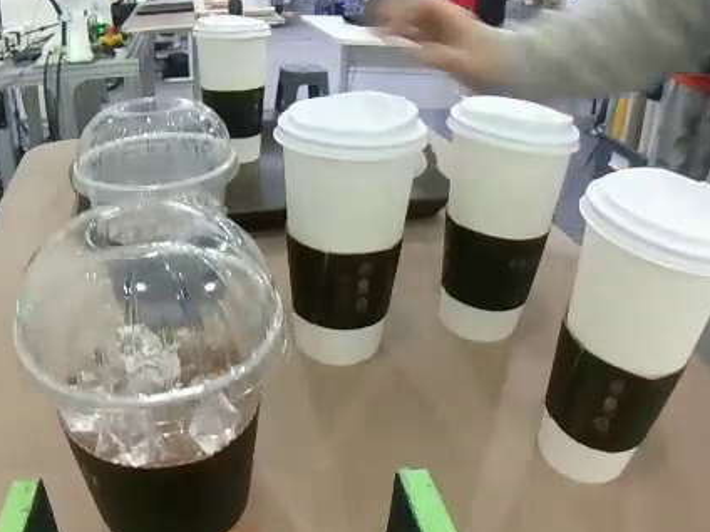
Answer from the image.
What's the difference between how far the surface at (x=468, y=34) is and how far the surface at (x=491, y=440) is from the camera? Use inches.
7.5in behind.
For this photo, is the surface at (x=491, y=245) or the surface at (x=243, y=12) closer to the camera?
The surface at (x=491, y=245), it seems.
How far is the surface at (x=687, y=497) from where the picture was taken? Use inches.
About 12.4in from the camera.
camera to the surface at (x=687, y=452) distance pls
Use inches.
It's roughly 13.8in from the lens.
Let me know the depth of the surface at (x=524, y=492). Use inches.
Roughly 12.6in from the viewpoint.
